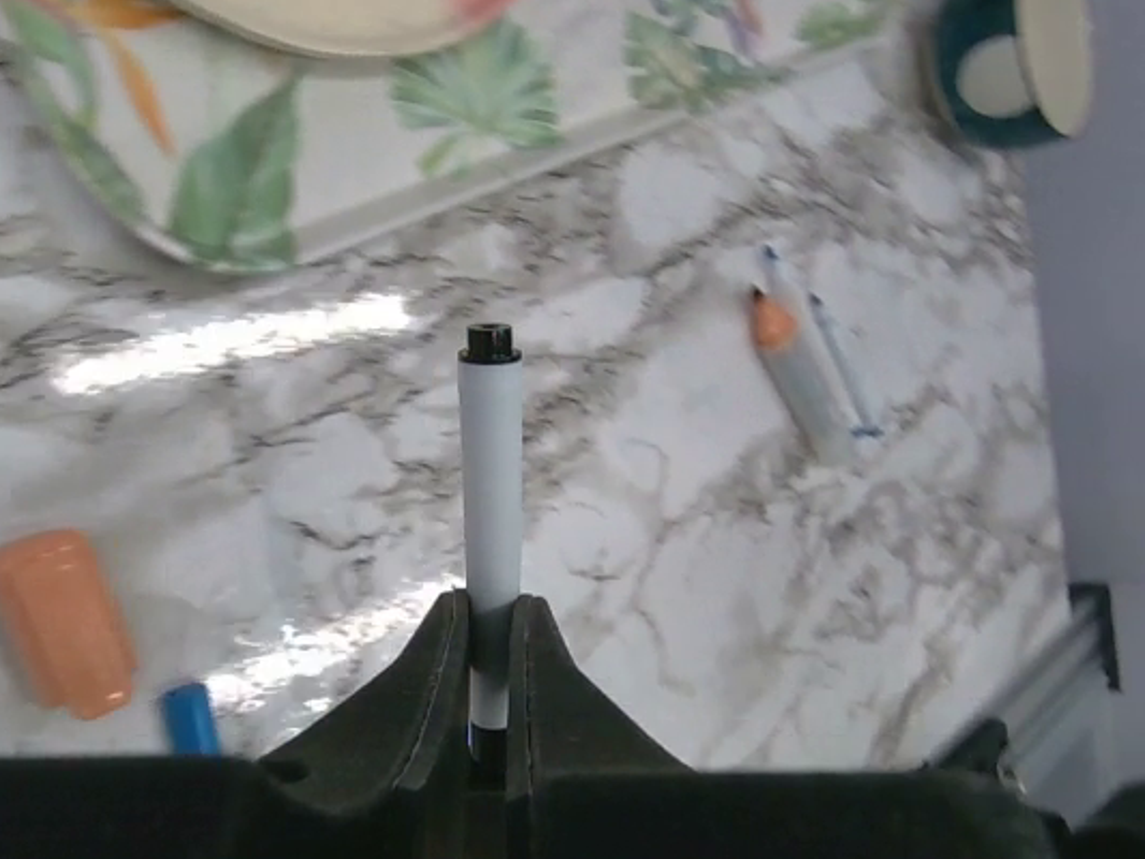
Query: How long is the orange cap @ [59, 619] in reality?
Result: About 47 mm, I think.
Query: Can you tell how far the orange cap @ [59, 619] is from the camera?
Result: I'd say 196 mm.
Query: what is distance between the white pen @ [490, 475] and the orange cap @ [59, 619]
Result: I'd say 130 mm.
